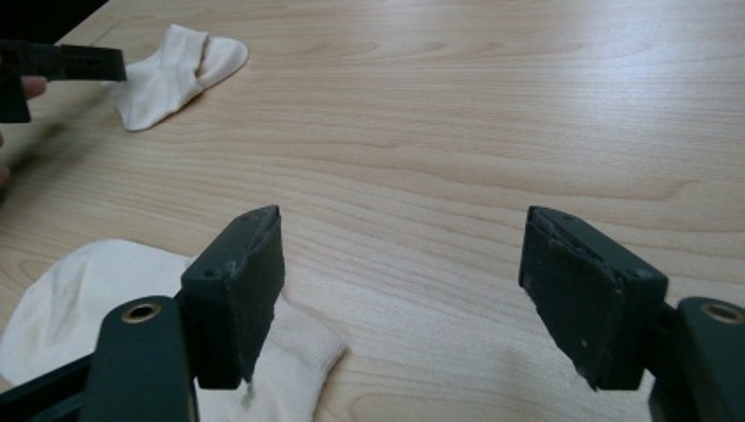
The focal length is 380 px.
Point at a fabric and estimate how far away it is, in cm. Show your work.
Pixel: (195, 60)
Edge pixels: (118, 107), (221, 36)
Apparent size = √((221 - 118)² + (107 - 36)²) = 125 px
Physical size ≈ 9.9 cm
Depth = focal length · physical size / apparent size = 380 · 9.9 / 125 = 30.1 cm
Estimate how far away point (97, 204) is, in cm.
25.2
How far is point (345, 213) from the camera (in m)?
0.196
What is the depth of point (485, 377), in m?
0.137
